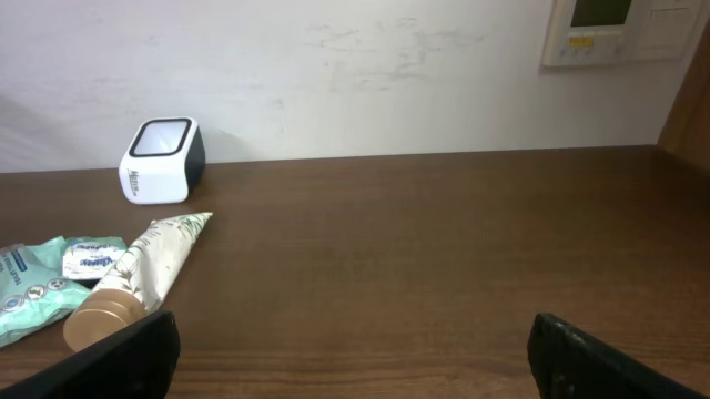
How far does the camera sit from pixel (x=57, y=303), in cm? Round it. 30cm.
Which is closer to where the photo was taken from, pixel (x=30, y=141) or pixel (x=399, y=192)? Pixel (x=399, y=192).
Who's farther from the camera here, pixel (x=275, y=330) or pixel (x=584, y=372)? Pixel (x=275, y=330).
What's the distance from my viewpoint to pixel (x=416, y=149), in cm? Round it. 64cm.
How far is it from pixel (x=584, y=372) over to pixel (x=30, y=141), in cm? Round it. 81cm.
